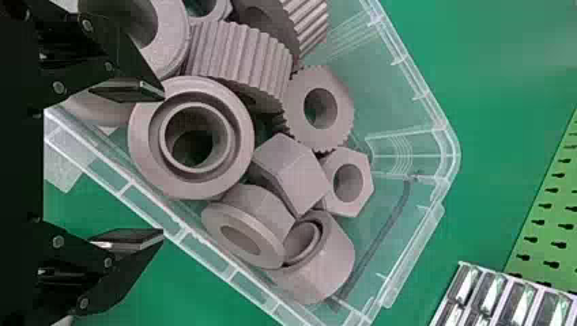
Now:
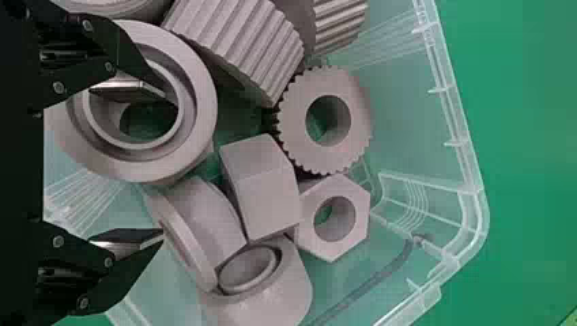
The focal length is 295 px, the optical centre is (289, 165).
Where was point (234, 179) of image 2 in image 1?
[274, 173]
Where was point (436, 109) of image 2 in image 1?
[399, 76]
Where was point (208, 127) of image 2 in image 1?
[251, 140]
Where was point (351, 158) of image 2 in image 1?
[345, 132]
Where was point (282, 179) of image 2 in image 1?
[307, 163]
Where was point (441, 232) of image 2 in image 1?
[428, 165]
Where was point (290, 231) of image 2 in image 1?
[319, 203]
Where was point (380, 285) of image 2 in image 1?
[399, 218]
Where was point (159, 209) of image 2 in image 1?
[227, 213]
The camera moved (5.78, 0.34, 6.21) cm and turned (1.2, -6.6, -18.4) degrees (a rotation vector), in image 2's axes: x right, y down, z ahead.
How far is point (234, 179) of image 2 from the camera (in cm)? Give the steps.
Match in image 1: (274, 173)
Lens distortion: small
With the camera's turn undone = (274, 173) rotated by (-1.2, 6.6, 18.4) degrees = (305, 179)
Disparity in x = 305 - 234 = 71 px
Pixels from centre = 305 - 289 = 16 px
Depth = (focal length × move right - pixels from centre × move ahead) / disparity = (295 × 5.78 - 16 × 6.21) / 71 = (1705.1 - 99.36) / 71 = 1605.74 / 71 = 22.6 cm
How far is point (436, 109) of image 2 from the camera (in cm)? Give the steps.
Match in image 1: (399, 76)
Lens distortion: small
With the camera's turn undone = (399, 76) rotated by (-1.2, 6.6, 18.4) degrees = (462, 125)
Disparity in x = 462 - 436 = 26 px
Pixels from centre = 462 - 289 = 173 px
Depth = (focal length × move right - pixels from centre × move ahead) / disparity = (295 × 5.78 - 173 × 6.21) / 26 = (1705.1 - 1074.33) / 26 = 630.77 / 26 = 24.3 cm
